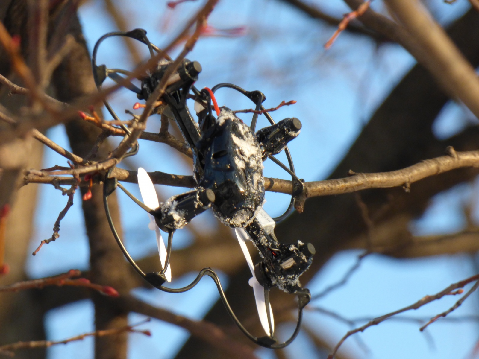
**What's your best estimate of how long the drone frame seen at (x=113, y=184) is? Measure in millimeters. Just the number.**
138

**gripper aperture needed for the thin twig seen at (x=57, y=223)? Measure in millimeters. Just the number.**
2

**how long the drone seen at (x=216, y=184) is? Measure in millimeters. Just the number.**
131

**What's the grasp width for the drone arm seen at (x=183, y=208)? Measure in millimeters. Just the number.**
10

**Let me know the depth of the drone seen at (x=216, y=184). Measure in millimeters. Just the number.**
265

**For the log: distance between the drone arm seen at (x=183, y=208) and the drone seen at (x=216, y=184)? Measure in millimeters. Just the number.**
17

